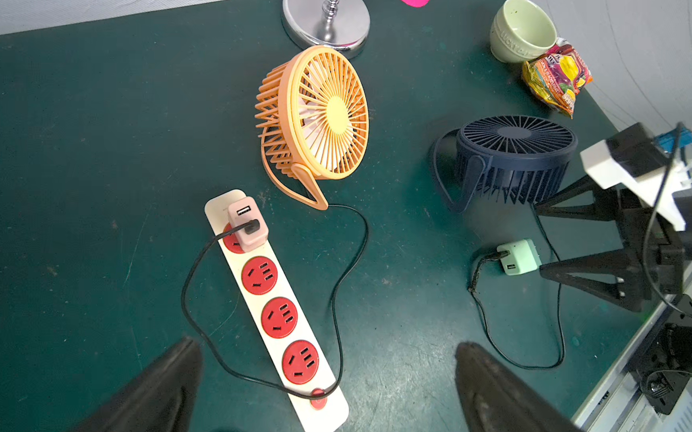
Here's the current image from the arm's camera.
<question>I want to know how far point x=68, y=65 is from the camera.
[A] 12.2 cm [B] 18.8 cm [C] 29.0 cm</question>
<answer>[C]</answer>
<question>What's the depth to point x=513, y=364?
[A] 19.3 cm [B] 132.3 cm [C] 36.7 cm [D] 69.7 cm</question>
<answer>[C]</answer>
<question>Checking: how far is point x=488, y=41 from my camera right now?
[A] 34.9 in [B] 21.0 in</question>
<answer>[B]</answer>
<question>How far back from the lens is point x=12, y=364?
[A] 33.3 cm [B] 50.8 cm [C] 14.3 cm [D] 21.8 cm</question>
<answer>[D]</answer>
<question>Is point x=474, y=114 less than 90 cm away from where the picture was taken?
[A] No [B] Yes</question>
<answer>[B]</answer>
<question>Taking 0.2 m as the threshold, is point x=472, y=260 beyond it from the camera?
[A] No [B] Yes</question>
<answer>[B]</answer>
